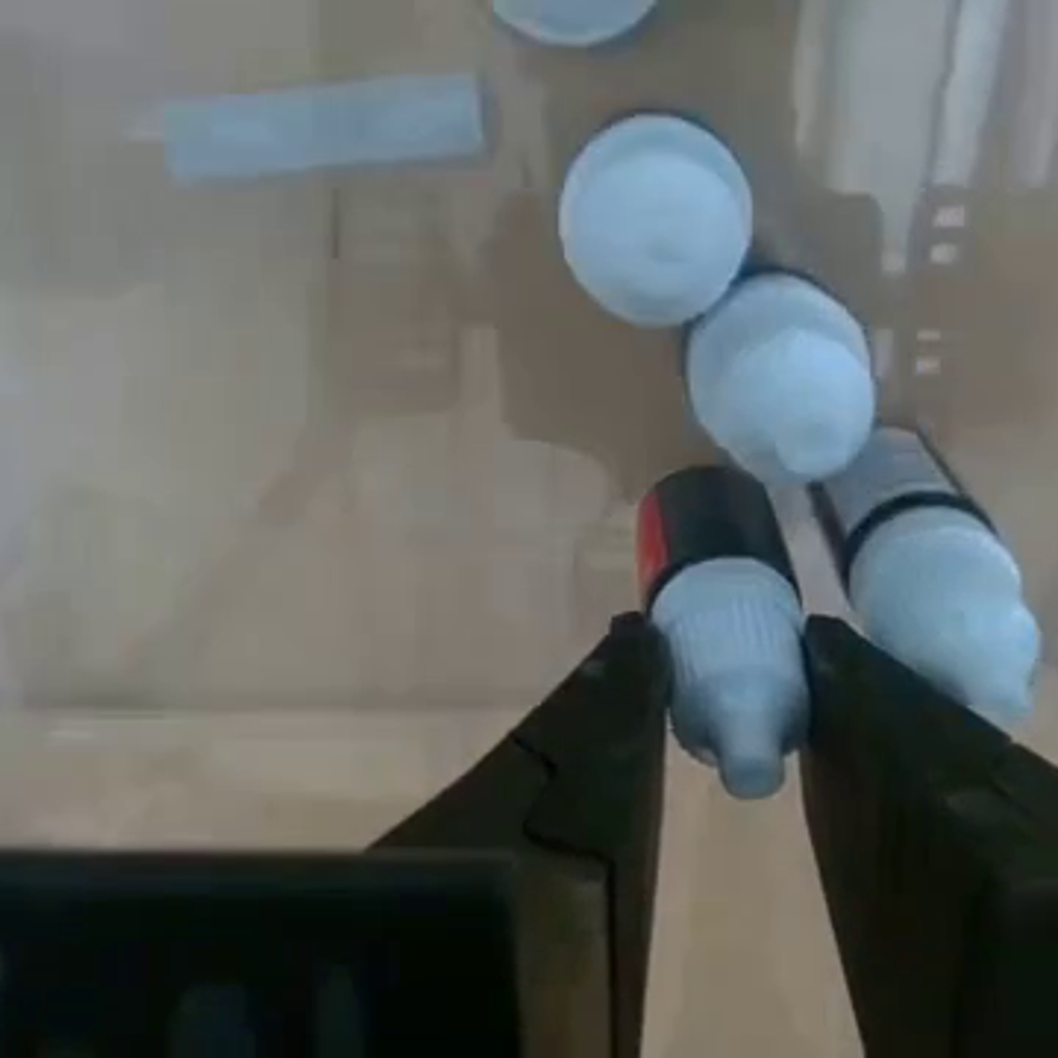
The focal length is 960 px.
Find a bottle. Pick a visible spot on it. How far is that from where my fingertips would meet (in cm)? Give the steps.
Where the fingertips would meet: pixel (726, 693), depth ≈ 10.9 cm
Bottle: pixel (924, 559), depth ≈ 9.9 cm
Forward = object depth - fingertip depth = 9.9 - 10.9 = -1.0 cm
Right of the fingertips ≈ 1.9 cm
Down from the fingertips ≈ -1.5 cm
Straight-line distance = sqrt(forward^2 + right^2 + down^2) = sqrt((-1.0)^2 + 1.9^2 + (-1.5)^2) = 2.6 cm
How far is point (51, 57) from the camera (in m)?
0.107
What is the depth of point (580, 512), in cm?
13.0
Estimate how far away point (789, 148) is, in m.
0.110
